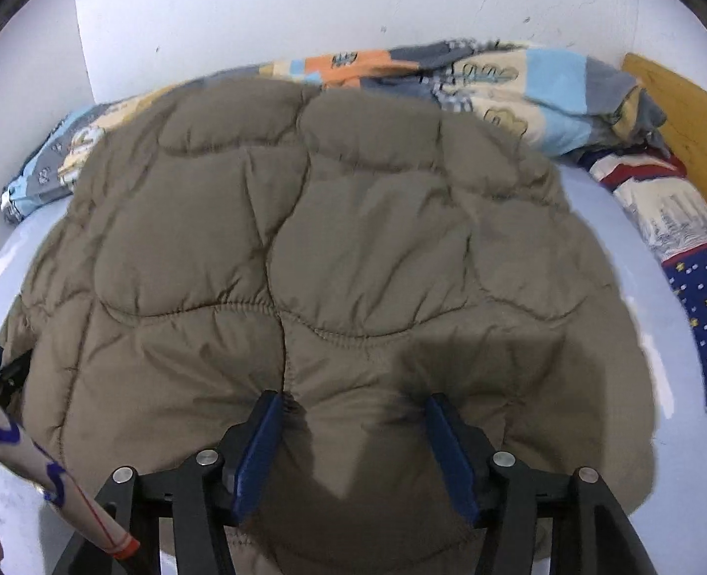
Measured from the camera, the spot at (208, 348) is 11.5 centimeters away.
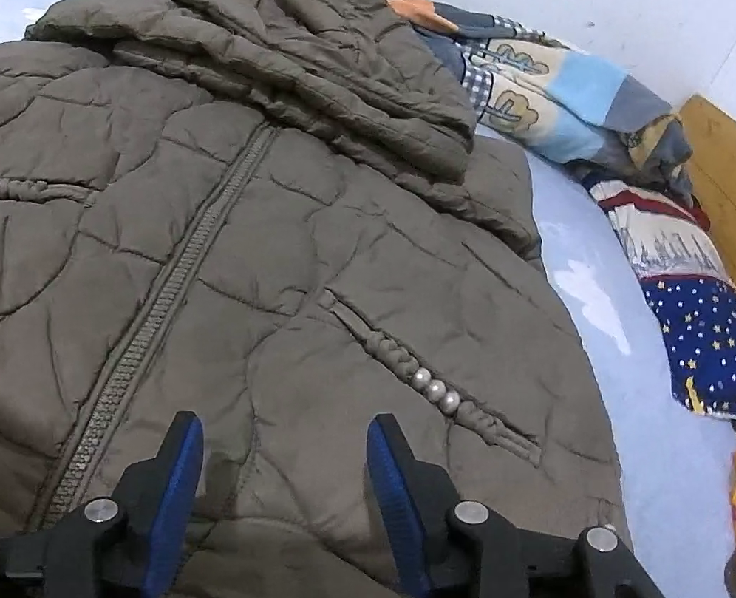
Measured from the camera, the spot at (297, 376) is 18.4 centimeters away.
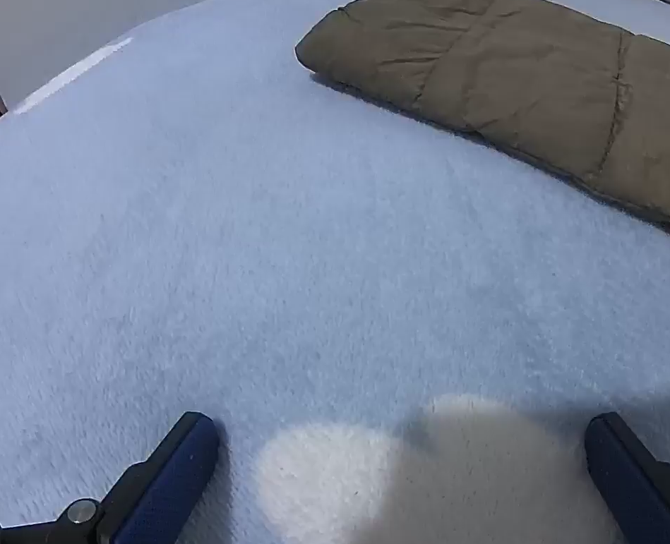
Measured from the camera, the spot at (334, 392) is 8.9 centimeters away.
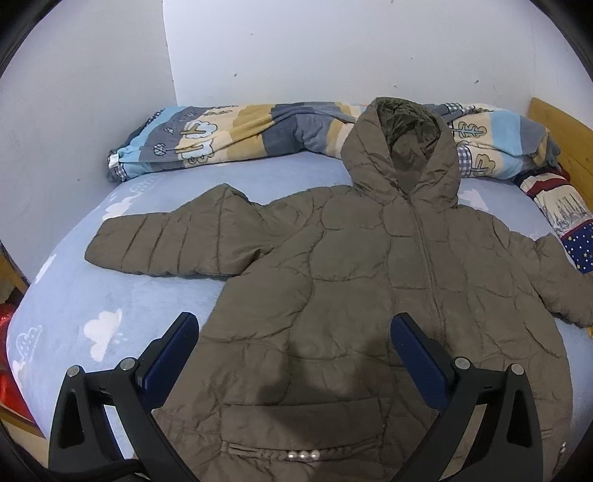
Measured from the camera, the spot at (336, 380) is 17.6 centimeters away.
